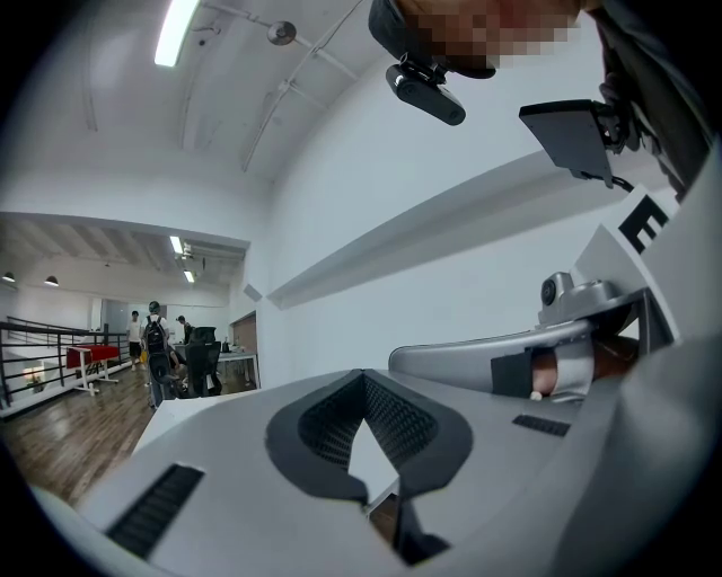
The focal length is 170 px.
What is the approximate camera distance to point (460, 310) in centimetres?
56.0

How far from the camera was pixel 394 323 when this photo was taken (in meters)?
0.760

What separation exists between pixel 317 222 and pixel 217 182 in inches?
70.22

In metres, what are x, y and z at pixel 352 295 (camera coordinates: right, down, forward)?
(-0.043, 0.046, 0.970)

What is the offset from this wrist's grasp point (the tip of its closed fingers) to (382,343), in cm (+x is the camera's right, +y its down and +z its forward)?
(10.3, 21.6, 68.8)

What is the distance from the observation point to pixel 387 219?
62.1cm

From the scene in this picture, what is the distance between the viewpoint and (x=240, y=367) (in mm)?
3882

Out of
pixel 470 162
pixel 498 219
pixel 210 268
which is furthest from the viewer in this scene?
pixel 210 268

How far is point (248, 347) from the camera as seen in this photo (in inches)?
135.85

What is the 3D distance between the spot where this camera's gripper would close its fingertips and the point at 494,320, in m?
0.573

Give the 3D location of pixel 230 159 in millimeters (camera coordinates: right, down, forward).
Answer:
(-1728, -1721, 1618)

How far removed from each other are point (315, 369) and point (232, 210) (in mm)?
1983

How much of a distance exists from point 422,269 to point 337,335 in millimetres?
658

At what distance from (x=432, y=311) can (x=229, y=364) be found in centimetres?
624.4

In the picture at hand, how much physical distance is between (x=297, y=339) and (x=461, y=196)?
1.539 m

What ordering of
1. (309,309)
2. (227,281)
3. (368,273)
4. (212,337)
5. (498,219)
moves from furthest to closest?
(227,281)
(212,337)
(309,309)
(368,273)
(498,219)

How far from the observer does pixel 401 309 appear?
74.2cm

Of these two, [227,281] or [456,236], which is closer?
[456,236]

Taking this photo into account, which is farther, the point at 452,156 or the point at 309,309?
the point at 309,309

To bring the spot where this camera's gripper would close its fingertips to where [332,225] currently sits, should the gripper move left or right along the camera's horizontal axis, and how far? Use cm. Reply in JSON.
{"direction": "left", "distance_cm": 15.9}

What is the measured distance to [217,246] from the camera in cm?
290.2

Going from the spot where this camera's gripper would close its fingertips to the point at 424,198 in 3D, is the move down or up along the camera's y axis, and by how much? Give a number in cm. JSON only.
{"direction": "up", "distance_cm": 35.2}

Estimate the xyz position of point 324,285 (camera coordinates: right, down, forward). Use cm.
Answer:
(-25.2, -1.5, 118.2)

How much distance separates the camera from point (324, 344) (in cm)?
114.6

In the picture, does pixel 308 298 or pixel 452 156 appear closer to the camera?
pixel 452 156

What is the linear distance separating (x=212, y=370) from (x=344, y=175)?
2.369 m

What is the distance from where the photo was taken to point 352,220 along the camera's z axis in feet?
2.518
